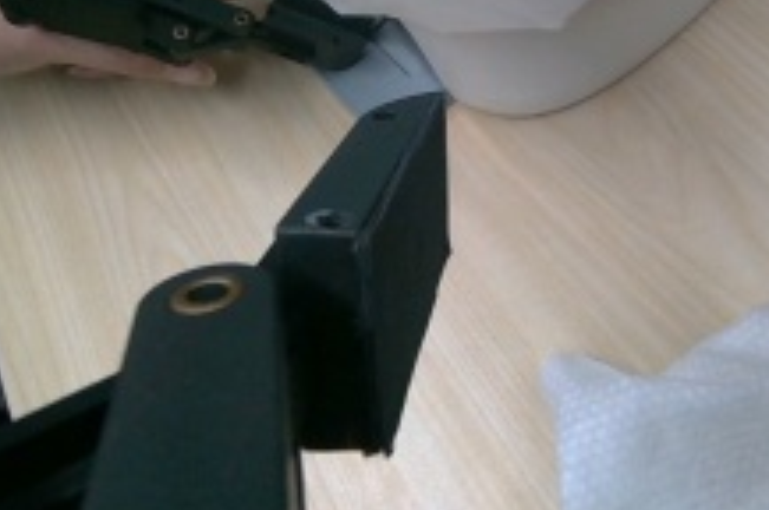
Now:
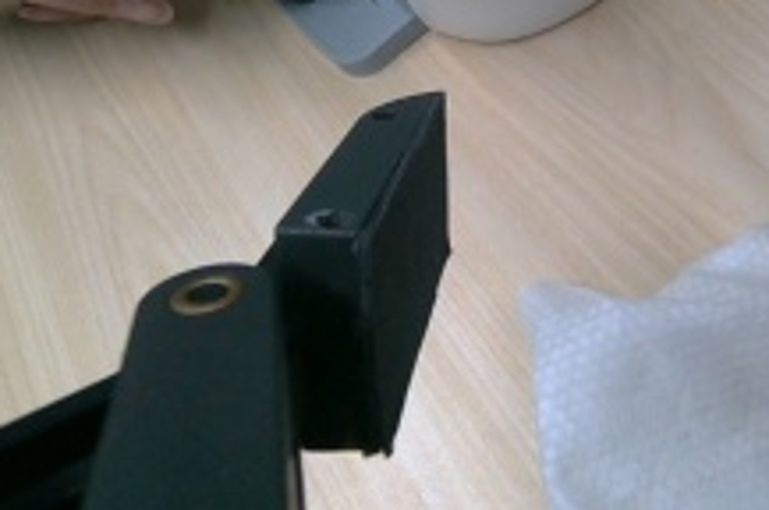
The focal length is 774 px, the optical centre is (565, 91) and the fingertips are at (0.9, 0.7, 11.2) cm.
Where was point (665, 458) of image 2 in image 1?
out of view
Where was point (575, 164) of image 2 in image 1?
[593, 239]
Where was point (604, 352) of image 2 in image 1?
[622, 428]
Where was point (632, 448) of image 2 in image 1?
out of view
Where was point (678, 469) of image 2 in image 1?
out of view
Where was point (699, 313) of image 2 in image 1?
[709, 394]
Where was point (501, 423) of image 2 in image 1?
[521, 485]
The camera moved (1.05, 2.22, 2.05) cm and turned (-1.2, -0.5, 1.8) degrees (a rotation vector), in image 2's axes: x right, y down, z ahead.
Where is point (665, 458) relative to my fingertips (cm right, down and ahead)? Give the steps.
In image 1: out of view, so can't triangulate
Estimated depth ~ 19.0 cm
Right of the camera = (x - centre x) * depth / focal length = (665 - 565) * 19.0 / 774 = 2.5 cm
Down from the camera = (y - centre y) * depth / focal length = (458 - 91) * 19.0 / 774 = 9.0 cm
From the fingertips = (right, down, depth) - fingertips = (2.5, 9.0, 19.0) - (0.9, 0.7, 11.2) = (1.6, 8.3, 7.8) cm
Between the fingers? no
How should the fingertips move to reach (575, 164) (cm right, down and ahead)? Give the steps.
In image 1: (593, 239)
Lens distortion: small
Without the rotation = (593, 239) rotated by (1.2, 0.5, -1.8) degrees = (604, 221)
Parallax in y = 221 - 164 = 57 px
Pixels from centre = 221 - 91 = 130 px
Depth = (focal length * move down - pixels from centre * move ahead) / parallax = (774 * 2.22 - 130 * 2.05) / 57 = (1718.28 - 266.5) / 57 = 1451.78 / 57 = 25.5 cm
Right of the camera = (x - centre x) * depth / focal length = (575 - 565) * 25.5 / 774 = 0.3 cm
Down from the camera = (y - centre y) * depth / focal length = (164 - 91) * 25.5 / 774 = 2.4 cm
From the fingertips = (right, down, depth) - fingertips = (0.3, 2.4, 25.5) - (0.9, 0.7, 11.2) = (-0.6, 1.7, 14.3) cm
Between the fingers? no
